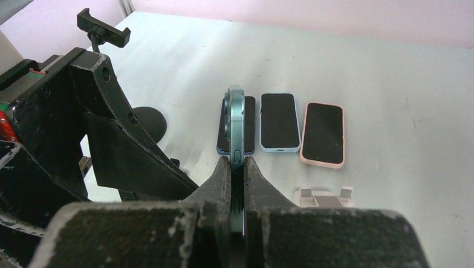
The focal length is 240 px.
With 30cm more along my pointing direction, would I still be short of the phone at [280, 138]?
no
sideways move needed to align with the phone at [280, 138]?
Best guess: 3.1in to the right.
